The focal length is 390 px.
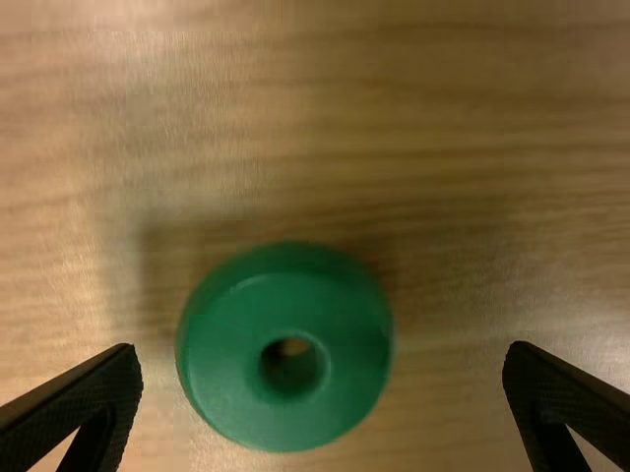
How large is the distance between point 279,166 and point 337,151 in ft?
0.052

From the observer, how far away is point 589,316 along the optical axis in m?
0.124

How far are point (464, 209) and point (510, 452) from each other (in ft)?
0.301

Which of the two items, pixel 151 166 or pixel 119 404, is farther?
pixel 151 166

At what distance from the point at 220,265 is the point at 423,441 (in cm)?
9.1

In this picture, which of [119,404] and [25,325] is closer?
[119,404]

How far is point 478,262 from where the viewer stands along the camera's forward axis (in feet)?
0.376

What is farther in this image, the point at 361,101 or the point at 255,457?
the point at 255,457

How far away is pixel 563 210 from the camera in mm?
113

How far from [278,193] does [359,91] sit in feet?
0.111

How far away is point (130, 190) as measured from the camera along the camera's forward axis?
9.9 cm

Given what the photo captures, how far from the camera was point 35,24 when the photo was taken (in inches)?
3.45

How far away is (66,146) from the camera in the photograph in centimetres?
9.5

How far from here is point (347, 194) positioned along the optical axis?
0.105m

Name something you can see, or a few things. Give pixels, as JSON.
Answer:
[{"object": "dark green ring", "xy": [286, 346]}]

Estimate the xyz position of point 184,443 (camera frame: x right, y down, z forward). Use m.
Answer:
(-0.042, 0.066, 0.120)

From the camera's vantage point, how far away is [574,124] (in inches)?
4.22

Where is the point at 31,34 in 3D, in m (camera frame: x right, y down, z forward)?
(-0.066, -0.046, 0.088)
